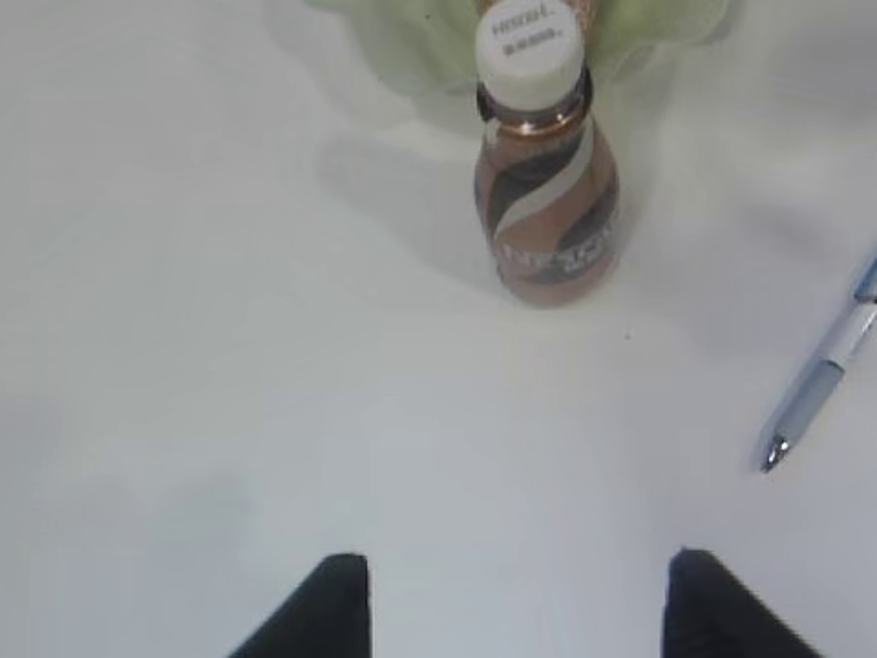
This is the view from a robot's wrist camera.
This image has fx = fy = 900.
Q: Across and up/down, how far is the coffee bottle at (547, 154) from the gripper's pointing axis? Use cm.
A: The gripper should go 1.2 cm right and 3.6 cm up.
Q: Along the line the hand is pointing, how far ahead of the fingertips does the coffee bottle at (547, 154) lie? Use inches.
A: 8.1 in.
